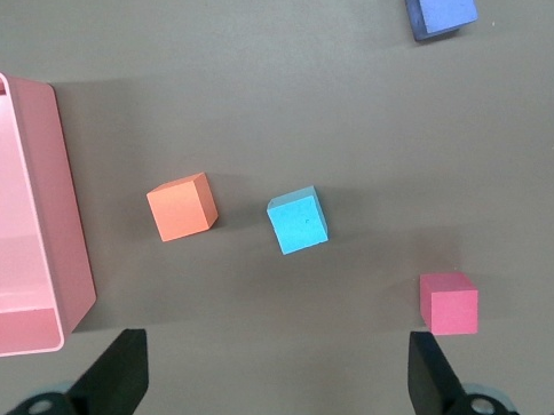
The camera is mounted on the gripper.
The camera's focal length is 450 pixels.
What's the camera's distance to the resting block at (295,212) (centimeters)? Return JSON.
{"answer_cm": 51.6}
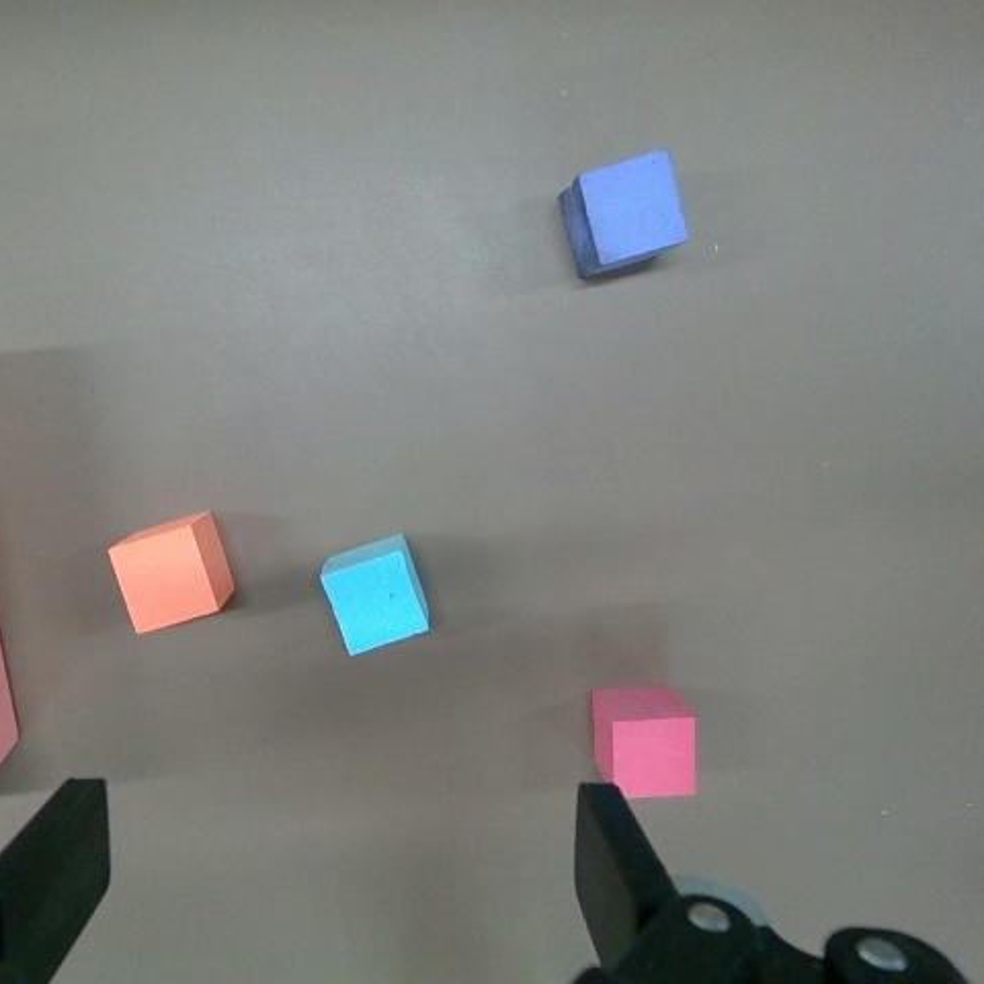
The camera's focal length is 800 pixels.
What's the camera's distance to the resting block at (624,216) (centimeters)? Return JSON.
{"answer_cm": 49.6}
